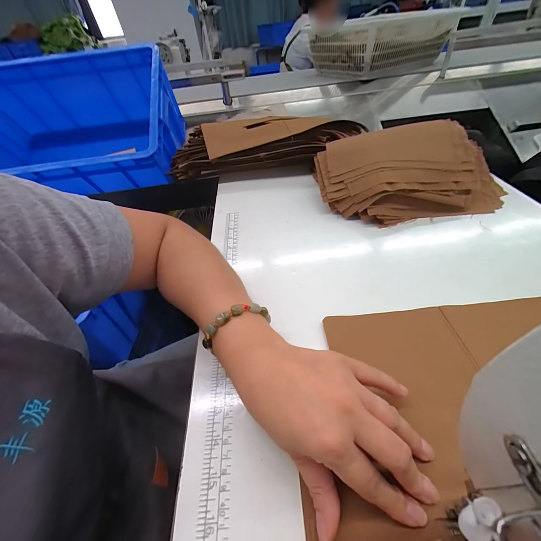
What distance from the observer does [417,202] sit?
0.390 m

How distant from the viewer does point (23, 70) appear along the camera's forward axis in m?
0.587

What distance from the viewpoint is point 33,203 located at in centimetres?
19.9

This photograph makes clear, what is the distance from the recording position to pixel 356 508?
17.7 centimetres

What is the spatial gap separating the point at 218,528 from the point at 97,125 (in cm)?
96.7

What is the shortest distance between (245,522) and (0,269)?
0.255 metres

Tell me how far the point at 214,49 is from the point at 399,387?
1.792 metres

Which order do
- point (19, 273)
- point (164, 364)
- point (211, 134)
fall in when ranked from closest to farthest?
1. point (19, 273)
2. point (164, 364)
3. point (211, 134)

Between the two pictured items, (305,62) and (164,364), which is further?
(305,62)

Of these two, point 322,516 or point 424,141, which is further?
point 424,141

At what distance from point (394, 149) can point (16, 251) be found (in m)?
0.478

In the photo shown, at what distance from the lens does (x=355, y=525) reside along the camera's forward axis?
0.171 metres

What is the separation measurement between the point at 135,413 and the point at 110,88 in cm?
80.5

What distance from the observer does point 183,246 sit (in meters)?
0.289

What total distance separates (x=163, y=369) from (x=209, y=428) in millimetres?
193

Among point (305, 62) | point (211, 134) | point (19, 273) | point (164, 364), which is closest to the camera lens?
point (19, 273)

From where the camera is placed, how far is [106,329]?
0.588 metres

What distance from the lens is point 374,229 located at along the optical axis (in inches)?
15.58

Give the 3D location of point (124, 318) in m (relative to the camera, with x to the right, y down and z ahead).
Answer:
(-0.384, 0.126, 0.644)

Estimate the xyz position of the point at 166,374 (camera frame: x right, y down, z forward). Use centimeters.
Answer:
(-15.7, 15.7, 37.0)

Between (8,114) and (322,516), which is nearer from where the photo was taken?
(322,516)

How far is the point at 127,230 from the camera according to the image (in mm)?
262

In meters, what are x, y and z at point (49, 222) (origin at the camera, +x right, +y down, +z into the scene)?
(-0.184, -0.040, 0.205)
